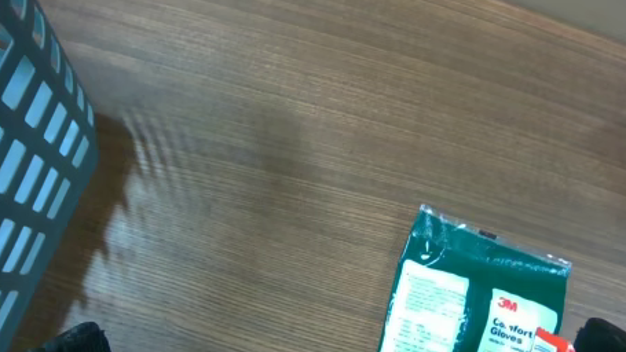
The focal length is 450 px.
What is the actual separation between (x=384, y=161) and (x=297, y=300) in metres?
0.134

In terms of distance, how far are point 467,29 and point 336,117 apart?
0.163 meters

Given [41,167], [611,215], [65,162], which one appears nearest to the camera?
[41,167]

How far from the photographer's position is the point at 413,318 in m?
0.321

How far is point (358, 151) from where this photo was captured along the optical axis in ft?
1.232

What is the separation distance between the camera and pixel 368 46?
1.345 feet

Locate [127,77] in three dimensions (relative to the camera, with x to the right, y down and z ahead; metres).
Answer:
(-0.152, -0.081, 0.381)

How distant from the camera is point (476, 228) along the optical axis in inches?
14.23

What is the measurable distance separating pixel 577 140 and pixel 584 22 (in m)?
0.132

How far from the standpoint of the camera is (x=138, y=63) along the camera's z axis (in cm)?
38.6

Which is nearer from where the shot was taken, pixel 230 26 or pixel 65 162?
pixel 65 162

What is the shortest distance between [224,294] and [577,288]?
28.4 cm

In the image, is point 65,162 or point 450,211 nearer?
point 65,162

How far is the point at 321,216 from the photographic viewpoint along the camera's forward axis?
355 mm

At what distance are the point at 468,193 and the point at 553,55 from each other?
0.177 metres

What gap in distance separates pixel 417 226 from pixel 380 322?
3.16 inches

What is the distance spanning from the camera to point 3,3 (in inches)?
7.89

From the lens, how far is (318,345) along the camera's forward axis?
32.3 centimetres

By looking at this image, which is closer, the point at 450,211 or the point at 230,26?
the point at 450,211

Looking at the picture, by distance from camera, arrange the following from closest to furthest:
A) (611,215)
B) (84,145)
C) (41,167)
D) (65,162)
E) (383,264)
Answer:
(41,167)
(65,162)
(84,145)
(383,264)
(611,215)

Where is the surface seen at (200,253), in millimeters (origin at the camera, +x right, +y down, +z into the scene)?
(-84, 58, 339)

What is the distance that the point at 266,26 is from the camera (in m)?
0.408

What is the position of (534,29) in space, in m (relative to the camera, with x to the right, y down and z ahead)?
(0.221, -0.146, 0.432)
